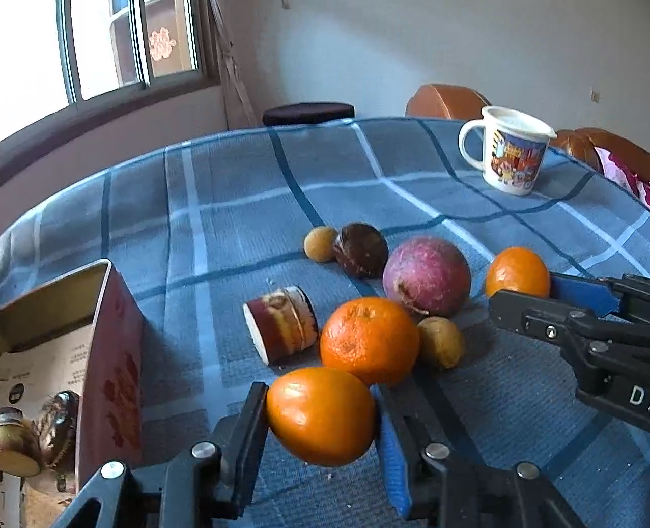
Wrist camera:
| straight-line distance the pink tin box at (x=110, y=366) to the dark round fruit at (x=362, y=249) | 17 centimetres. |
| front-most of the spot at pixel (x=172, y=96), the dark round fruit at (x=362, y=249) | The dark round fruit at (x=362, y=249). |
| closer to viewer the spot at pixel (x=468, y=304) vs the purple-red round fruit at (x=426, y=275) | The purple-red round fruit at (x=426, y=275). |
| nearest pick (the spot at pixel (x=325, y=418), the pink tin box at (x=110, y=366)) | The spot at pixel (x=325, y=418). |
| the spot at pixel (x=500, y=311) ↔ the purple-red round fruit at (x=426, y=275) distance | 4 centimetres. |
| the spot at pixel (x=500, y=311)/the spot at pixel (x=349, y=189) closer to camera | The spot at pixel (x=500, y=311). |
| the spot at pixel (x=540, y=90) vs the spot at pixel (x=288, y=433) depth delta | 174 centimetres. |
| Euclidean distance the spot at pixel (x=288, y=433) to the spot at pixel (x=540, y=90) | 293 centimetres. |
